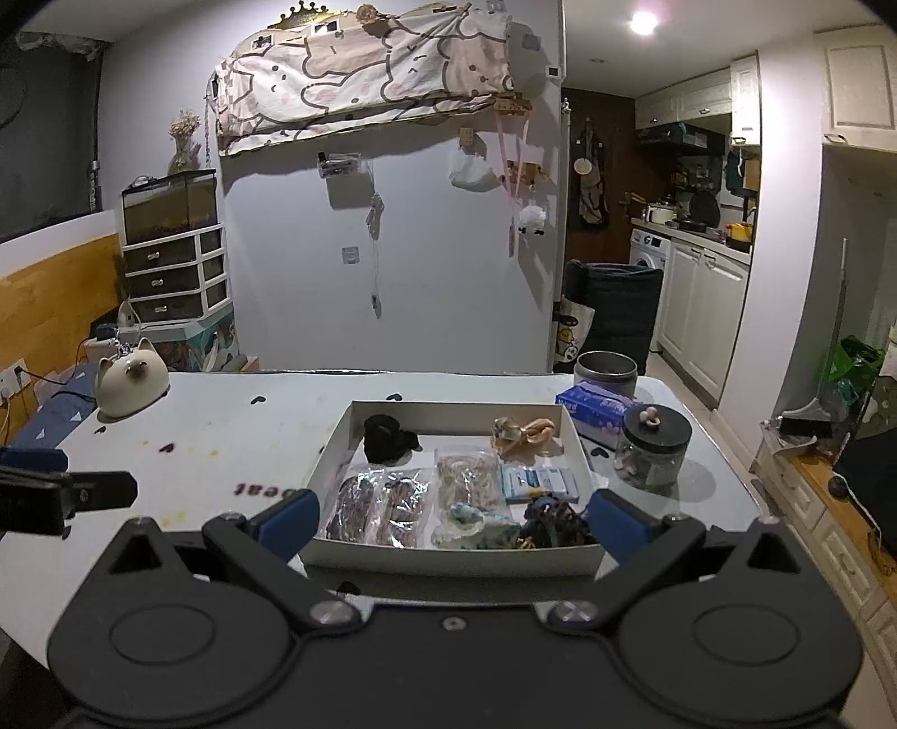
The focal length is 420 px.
distance from camera to the white cat-shaped ornament: 64.9 cm.
the black scrunchie at [386, 437] aperture needed: 7.9 cm.
the tan scrunchie at [524, 434]/the metal tin farther from lens: The metal tin.
proximity winner the blue tissue pack vs the shallow white box: The shallow white box.
